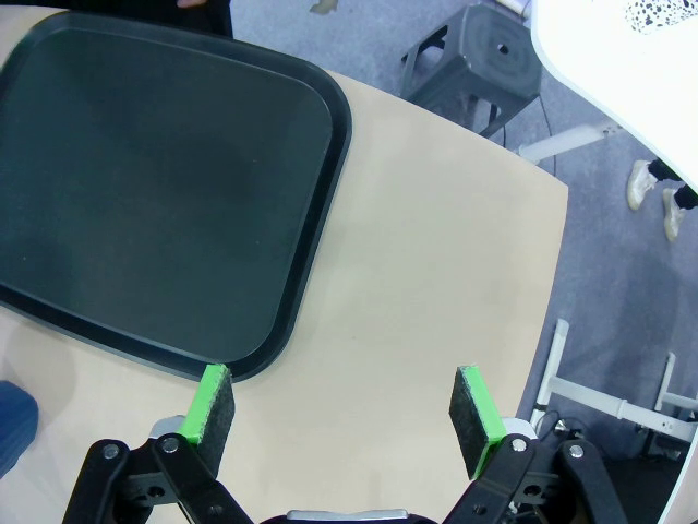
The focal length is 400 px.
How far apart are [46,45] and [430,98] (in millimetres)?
1000

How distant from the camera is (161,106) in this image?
0.915 feet

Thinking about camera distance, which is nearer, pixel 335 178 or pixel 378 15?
pixel 335 178

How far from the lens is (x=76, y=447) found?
263mm

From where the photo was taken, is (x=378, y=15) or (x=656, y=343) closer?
(x=378, y=15)

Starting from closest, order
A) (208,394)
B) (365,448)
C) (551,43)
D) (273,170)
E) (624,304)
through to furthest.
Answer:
1. (208,394)
2. (273,170)
3. (365,448)
4. (551,43)
5. (624,304)

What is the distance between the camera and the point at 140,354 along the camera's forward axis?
0.895 feet

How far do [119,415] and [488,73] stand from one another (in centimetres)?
102.9

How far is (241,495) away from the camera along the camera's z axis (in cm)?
30.0

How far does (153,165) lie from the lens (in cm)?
27.9

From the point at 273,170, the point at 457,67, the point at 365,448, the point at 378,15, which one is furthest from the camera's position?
the point at 378,15

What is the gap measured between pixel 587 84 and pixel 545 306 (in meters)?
0.286

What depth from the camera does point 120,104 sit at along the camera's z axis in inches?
10.62

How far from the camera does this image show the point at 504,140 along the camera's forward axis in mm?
1341

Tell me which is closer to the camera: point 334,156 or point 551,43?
point 334,156

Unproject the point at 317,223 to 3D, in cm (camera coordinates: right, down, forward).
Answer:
(-2.4, -3.6, 30.2)

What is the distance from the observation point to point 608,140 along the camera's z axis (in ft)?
4.804

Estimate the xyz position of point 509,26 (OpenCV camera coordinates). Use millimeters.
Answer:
(453, -689, 904)

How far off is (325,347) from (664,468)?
1793 mm

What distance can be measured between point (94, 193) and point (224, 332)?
0.156 m

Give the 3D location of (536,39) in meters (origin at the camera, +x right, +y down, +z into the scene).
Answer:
(0.222, -0.275, 0.378)

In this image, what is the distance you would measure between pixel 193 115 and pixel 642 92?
1.943 feet

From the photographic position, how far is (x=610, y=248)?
1458 mm
